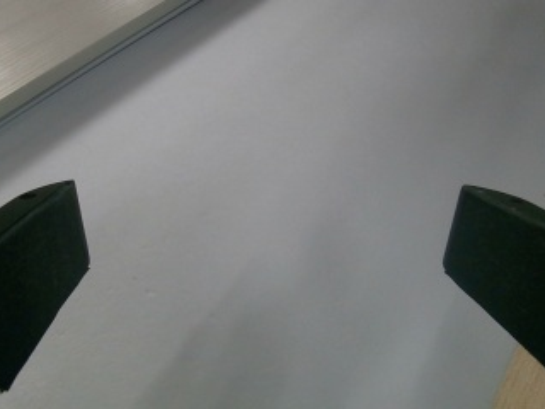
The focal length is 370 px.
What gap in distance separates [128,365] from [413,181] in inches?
5.91

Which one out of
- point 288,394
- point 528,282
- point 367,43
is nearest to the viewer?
point 528,282

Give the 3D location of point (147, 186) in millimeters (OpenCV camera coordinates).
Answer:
(-63, -9, 181)

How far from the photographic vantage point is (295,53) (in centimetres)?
24.8

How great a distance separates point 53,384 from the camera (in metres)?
0.127

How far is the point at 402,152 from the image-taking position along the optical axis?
0.197 m

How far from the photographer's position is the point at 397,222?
0.563ft

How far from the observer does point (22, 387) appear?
12.6 centimetres

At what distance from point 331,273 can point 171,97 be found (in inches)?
5.61

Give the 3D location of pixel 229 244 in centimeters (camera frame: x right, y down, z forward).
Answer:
(-1.9, 1.8, 16.3)

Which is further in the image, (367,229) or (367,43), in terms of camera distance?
(367,43)

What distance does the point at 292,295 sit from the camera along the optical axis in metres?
0.149

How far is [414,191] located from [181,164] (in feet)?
0.381

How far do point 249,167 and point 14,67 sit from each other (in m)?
0.163

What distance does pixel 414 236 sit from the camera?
0.167 meters

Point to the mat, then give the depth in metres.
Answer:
(304, 128), 0.206 metres

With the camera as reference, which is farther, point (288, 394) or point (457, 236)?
point (288, 394)

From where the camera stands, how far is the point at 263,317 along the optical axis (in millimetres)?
144
